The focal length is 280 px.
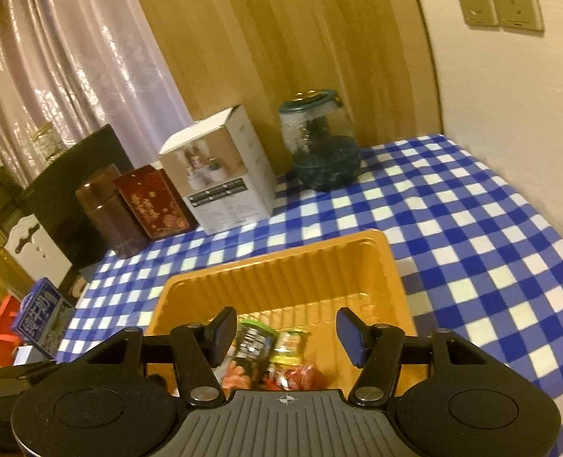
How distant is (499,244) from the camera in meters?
0.27

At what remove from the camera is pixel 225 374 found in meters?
0.23

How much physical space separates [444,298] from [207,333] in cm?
25.4

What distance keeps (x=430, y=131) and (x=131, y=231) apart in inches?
26.90

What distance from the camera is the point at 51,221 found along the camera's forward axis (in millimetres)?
724

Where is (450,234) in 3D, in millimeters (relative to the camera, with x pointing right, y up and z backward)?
(216, -5, -312)

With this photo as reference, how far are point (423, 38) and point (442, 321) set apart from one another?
0.52 meters

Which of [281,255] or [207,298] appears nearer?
[281,255]

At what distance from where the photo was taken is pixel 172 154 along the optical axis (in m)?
0.41

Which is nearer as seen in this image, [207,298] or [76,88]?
[207,298]

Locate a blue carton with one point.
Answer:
[43, 319]

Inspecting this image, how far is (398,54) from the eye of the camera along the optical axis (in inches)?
17.09

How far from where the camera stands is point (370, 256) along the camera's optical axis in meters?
0.27

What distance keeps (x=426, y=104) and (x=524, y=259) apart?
0.39 meters

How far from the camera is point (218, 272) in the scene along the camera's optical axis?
1.036 ft

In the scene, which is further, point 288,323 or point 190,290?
point 190,290

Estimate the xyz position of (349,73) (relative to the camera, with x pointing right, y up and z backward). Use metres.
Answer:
(0.126, 0.298, -0.466)

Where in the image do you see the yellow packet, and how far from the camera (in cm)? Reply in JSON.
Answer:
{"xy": [291, 346], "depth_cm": 26.1}

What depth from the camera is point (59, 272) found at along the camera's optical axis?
1123mm

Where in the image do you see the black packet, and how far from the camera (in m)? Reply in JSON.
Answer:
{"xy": [253, 342], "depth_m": 0.259}
